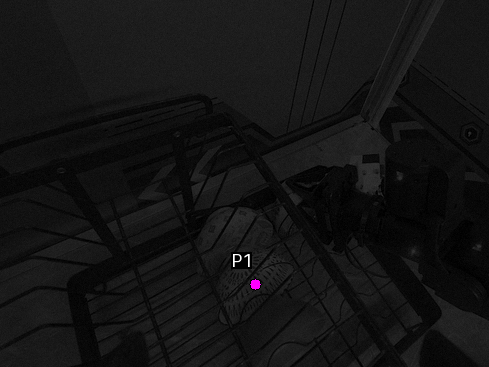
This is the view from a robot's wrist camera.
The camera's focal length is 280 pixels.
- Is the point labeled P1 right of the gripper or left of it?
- Left.
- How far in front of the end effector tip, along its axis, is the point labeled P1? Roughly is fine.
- Approximately 8 inches.
